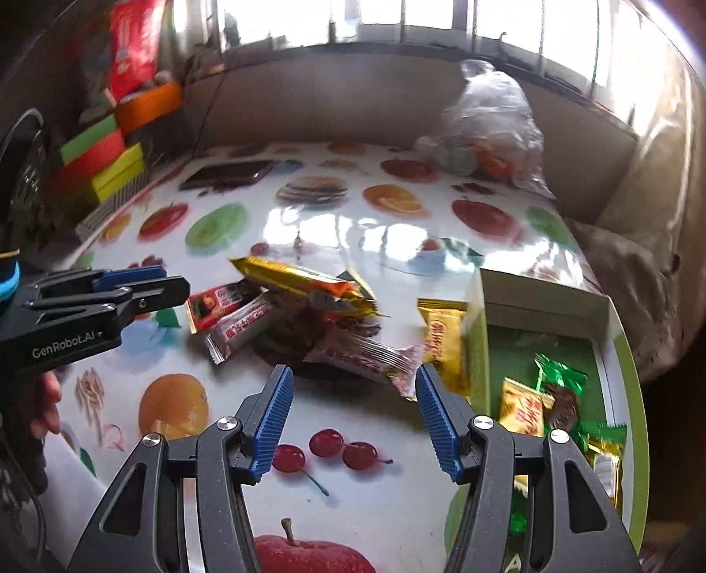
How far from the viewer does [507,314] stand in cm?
19.4

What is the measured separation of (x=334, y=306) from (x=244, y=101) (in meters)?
0.577

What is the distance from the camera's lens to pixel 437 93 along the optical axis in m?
0.385

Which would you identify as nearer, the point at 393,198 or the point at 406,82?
the point at 393,198

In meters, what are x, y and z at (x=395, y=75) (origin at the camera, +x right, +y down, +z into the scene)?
(0.082, -0.428, 0.380)

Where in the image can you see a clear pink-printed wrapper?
(366, 359)

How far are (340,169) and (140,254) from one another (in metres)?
0.310

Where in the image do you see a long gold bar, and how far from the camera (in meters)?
(304,278), 0.174 meters

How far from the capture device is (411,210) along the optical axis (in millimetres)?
301

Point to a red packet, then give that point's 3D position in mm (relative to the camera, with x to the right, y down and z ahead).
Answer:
[214,304], at (-106, 4, 191)

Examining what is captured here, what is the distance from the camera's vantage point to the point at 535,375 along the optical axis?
0.159m

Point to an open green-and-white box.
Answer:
(547, 304)

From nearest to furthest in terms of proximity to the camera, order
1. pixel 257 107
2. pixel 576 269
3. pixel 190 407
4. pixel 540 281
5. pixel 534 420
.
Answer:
pixel 534 420 < pixel 190 407 < pixel 540 281 < pixel 576 269 < pixel 257 107

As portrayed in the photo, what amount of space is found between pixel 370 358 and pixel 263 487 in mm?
102

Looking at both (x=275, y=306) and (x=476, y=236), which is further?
(x=476, y=236)

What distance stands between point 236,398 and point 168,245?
0.732 feet

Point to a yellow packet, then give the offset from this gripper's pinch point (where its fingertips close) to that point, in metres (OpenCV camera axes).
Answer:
[441,340], offset (0.056, -0.011, 0.036)

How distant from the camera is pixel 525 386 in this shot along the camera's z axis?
14.5 centimetres

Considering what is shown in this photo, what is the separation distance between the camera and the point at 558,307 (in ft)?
0.608

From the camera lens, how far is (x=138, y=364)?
0.551ft

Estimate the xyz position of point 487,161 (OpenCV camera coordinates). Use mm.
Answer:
(216, -221, 354)

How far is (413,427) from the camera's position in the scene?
0.147 meters
